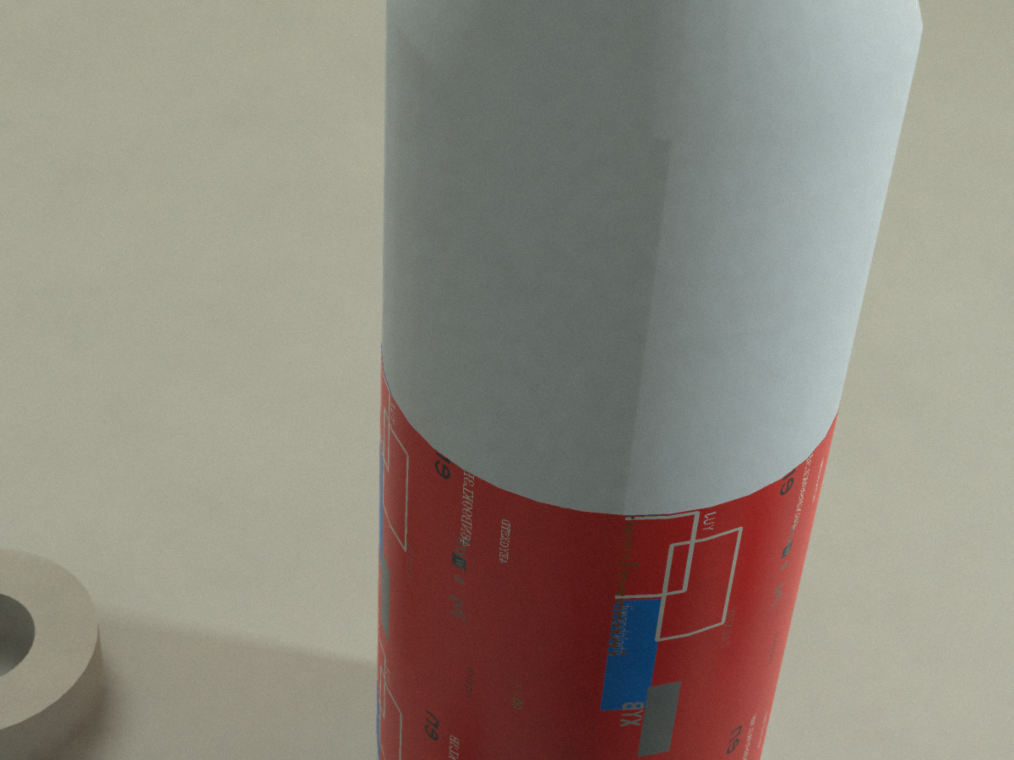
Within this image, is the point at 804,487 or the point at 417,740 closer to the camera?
the point at 804,487

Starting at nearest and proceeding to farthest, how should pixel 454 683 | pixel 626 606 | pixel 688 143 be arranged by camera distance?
pixel 688 143 → pixel 626 606 → pixel 454 683

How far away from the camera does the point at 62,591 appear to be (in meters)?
0.487

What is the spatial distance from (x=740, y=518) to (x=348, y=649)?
0.194 m

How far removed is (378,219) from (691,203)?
0.376 metres

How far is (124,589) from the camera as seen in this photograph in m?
0.514

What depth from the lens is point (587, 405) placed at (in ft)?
1.018

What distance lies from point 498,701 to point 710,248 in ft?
0.383

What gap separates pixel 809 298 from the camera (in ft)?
1.006

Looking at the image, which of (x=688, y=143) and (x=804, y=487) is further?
(x=804, y=487)

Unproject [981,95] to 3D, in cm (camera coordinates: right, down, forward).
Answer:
(18.6, -11.1, 73.5)

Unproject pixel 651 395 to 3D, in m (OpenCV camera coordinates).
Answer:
(0.024, 0.003, 0.308)

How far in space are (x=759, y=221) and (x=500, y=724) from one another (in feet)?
0.422

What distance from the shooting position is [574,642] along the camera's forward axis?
1.141ft

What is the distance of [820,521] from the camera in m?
0.549

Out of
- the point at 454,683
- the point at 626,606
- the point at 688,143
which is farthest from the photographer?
the point at 454,683

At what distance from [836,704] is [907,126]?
292 mm

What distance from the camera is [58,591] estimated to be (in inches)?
19.18

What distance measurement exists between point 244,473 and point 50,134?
0.195m

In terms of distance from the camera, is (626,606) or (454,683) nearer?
(626,606)

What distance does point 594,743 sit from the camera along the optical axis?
1.202ft

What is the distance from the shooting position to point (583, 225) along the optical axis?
0.944ft

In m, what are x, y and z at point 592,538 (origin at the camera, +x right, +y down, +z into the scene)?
(0.015, 0.028, 0.330)
